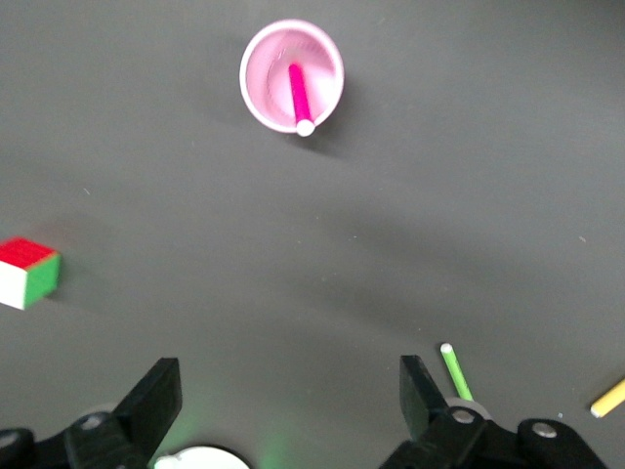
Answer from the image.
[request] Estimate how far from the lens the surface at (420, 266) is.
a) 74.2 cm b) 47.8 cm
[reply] b)
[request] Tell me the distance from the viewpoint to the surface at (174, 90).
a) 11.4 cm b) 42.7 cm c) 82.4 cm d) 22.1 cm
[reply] b)
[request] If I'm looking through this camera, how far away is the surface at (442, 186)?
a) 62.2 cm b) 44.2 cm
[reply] b)
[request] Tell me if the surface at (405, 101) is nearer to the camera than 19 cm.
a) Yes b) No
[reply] b)
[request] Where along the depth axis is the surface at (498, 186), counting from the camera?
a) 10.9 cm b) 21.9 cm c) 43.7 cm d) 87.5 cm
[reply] c)
